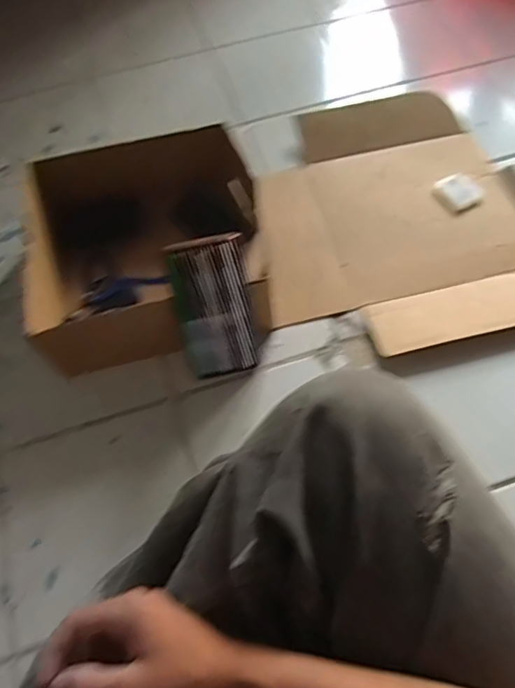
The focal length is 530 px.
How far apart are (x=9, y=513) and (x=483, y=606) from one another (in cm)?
46.2

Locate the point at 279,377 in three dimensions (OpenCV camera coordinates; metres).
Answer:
(0.025, 0.039, 0.606)

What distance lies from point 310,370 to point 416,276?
190 mm

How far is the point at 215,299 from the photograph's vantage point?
1.791ft

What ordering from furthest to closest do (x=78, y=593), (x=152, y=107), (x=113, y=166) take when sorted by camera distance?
(x=152, y=107), (x=113, y=166), (x=78, y=593)

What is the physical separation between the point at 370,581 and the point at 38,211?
54.1 cm

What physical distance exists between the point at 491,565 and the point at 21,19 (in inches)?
45.65

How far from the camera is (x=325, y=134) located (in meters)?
0.77

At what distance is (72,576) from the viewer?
52.5 centimetres

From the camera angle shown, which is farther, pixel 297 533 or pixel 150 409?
pixel 150 409

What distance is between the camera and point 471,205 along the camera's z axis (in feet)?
2.30

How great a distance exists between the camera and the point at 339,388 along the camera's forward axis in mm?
353

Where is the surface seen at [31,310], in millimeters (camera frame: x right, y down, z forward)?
(-241, -35, 570)

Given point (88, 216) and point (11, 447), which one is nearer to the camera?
point (11, 447)

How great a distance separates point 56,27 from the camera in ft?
3.38

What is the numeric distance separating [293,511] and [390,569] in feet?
0.21

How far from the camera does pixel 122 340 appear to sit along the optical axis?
22.52 inches

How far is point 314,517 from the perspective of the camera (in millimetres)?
326

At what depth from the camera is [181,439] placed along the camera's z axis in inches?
22.59

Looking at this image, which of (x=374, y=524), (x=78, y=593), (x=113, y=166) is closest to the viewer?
(x=374, y=524)

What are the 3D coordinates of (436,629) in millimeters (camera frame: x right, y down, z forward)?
(103, 164, 307)

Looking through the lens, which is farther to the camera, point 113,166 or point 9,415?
point 113,166

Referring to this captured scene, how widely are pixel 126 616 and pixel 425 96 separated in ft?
2.45
